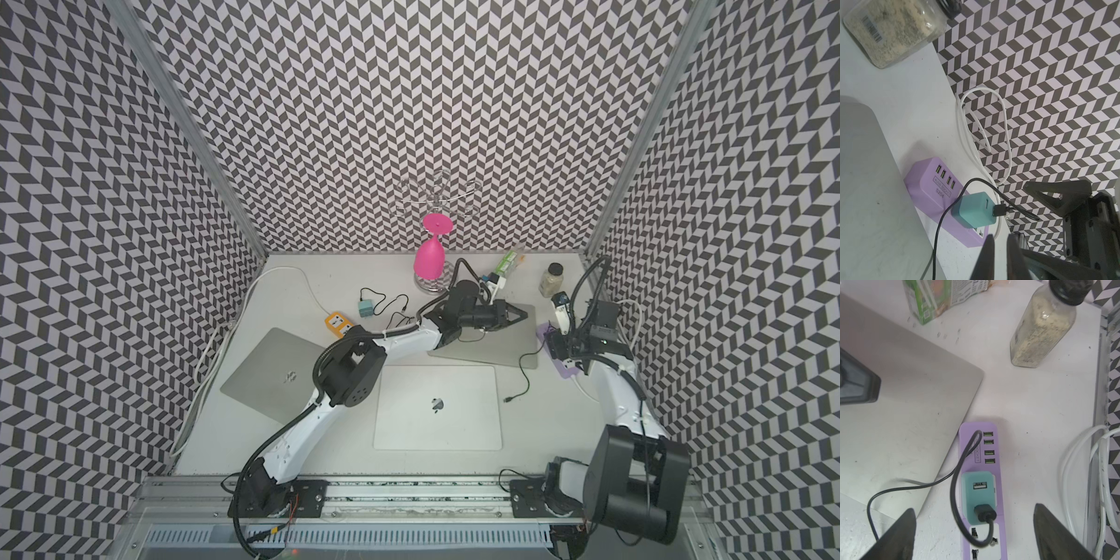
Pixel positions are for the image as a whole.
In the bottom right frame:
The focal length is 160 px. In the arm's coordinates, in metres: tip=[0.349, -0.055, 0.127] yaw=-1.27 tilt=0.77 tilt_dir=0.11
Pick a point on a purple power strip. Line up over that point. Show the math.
Purple power strip: at (967, 467)
Spot straight below the gripper: (950, 493)
Gap right in the image ≈ 0.017 m
Gap up in the image ≈ 0.030 m
Image right, in the arm's axes = (cos(yaw), sin(yaw)) = (cos(-1.27), sin(-1.27)) = (0.296, -0.955)
Image up, in the arm's axes = (-sin(yaw), cos(yaw)) = (0.955, 0.296)
Move = gap right × image right + gap up × image up = 0.017 × (0.296, -0.955) + 0.030 × (0.955, 0.296) = (0.034, -0.007) m
Goal = tip + move = (0.349, -0.055) + (0.034, -0.007) = (0.383, -0.062) m
Distance to move = √(0.034² + (-0.007)²) = 0.035 m
Lined up already (within 0.02 m)? 0.035 ≥ 0.02, so no
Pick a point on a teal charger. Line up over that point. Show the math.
Teal charger: at (978, 494)
Spot straight below the gripper: (950, 493)
Gap right in the image ≈ 0.024 m
Gap up in the image ≈ 0.004 m
Image right, in the arm's axes = (cos(yaw), sin(yaw)) = (cos(-1.27), sin(-1.27)) = (0.296, -0.955)
Image up, in the arm's axes = (-sin(yaw), cos(yaw)) = (0.955, 0.296)
Move = gap right × image right + gap up × image up = 0.024 × (0.296, -0.955) + 0.004 × (0.955, 0.296) = (0.011, -0.022) m
Goal = tip + move = (0.349, -0.055) + (0.011, -0.022) = (0.360, -0.077) m
Distance to move = √(0.011² + (-0.022)²) = 0.025 m
Lined up already (within 0.02 m)? 0.025 ≥ 0.02, so no
